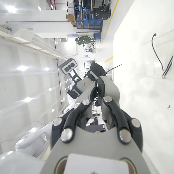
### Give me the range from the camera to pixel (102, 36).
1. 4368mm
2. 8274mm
1

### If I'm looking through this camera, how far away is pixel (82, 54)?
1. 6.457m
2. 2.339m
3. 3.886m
1

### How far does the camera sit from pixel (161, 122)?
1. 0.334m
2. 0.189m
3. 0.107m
2

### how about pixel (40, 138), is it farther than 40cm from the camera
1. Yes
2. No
1

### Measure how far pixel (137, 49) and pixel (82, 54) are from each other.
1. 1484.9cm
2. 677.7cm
2

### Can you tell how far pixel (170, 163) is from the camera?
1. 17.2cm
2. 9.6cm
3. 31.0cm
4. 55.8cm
1

